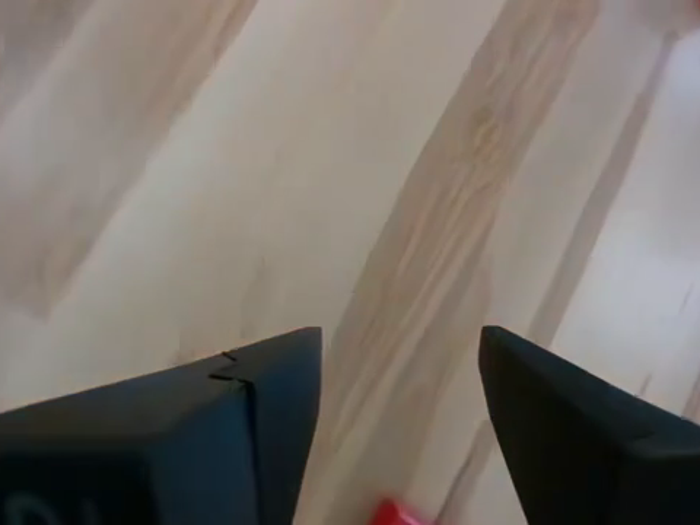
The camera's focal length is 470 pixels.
As seen in the photo, which lies farther from the camera: the surface at (x=502, y=321) or the surface at (x=40, y=153)?
The surface at (x=502, y=321).
As seen in the photo, which lies farther from the camera: the surface at (x=696, y=288) or the surface at (x=115, y=323)?
The surface at (x=696, y=288).
As seen in the photo, which lies farther from the camera: the surface at (x=258, y=387) or the surface at (x=611, y=222)?
The surface at (x=611, y=222).
What depth would a depth sensor at the camera report for the surface at (x=12, y=21) (mm)? A rough figure will do.
154 mm.
distance from the surface at (x=12, y=21) to the surface at (x=502, y=321) (mm)? A rough figure will do.
219 mm.
